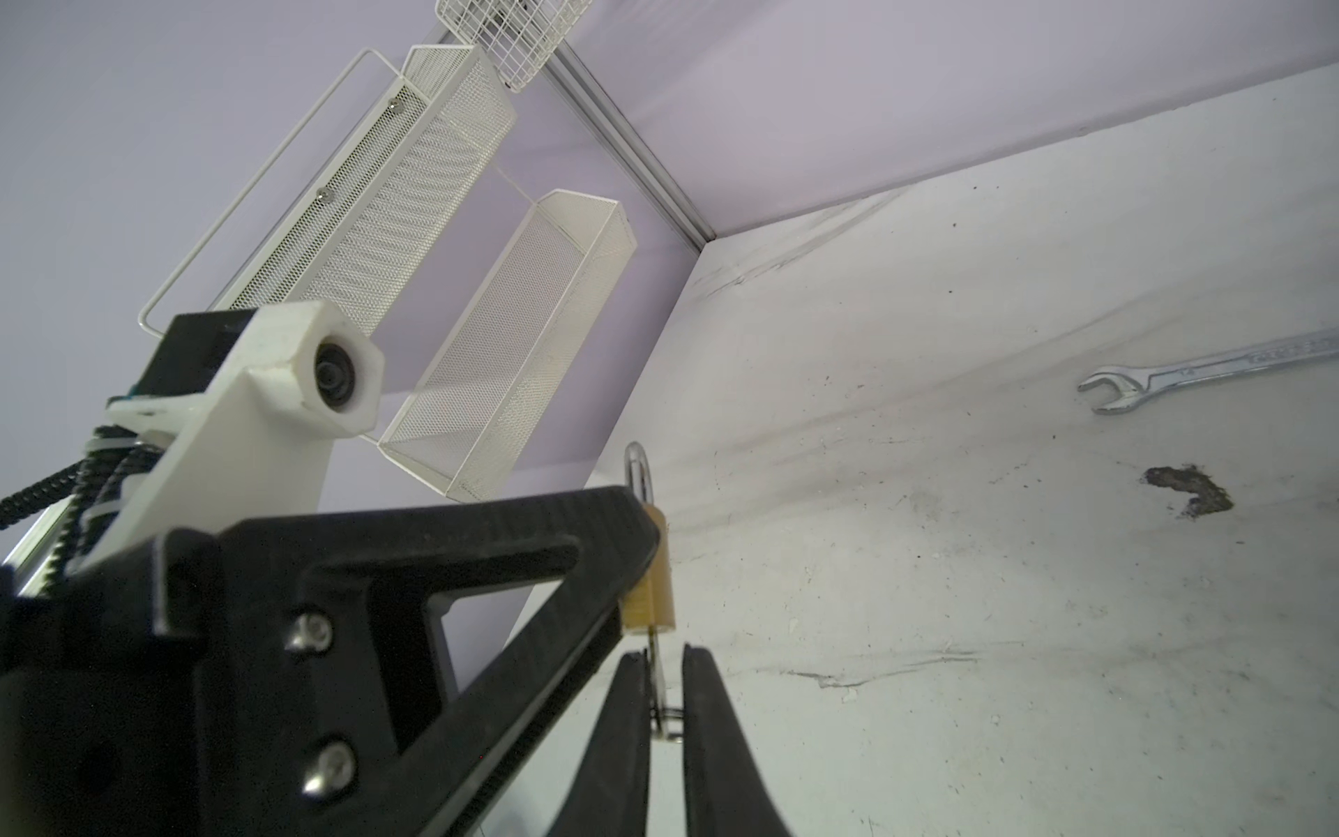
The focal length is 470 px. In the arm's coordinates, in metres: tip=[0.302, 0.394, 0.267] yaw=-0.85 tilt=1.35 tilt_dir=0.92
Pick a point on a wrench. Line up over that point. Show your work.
Wrench: at (1137, 381)
Going straight down, the gripper lands at: (656, 673)
Offset right in the picture ≈ 0.152 m
Offset up in the picture ≈ 0.166 m
Picture right, in the arm's axes = (cos(yaw), sin(yaw)) = (cos(-0.85), sin(-0.85)) = (0.660, -0.751)
Picture up, in the arm's axes = (-sin(yaw), cos(yaw)) = (0.751, 0.660)
Move = offset right · picture right + offset up · picture up = 0.152 · (0.660, -0.751) + 0.166 · (0.751, 0.660) = (0.225, -0.005) m
New position = tip + move = (0.302, 0.394) + (0.225, -0.005) = (0.527, 0.389) m
Length of the move = √(0.225² + (-0.005)²) = 0.225 m
Lined up before moving (within 0.02 m)? 0.225 ≥ 0.02, so no
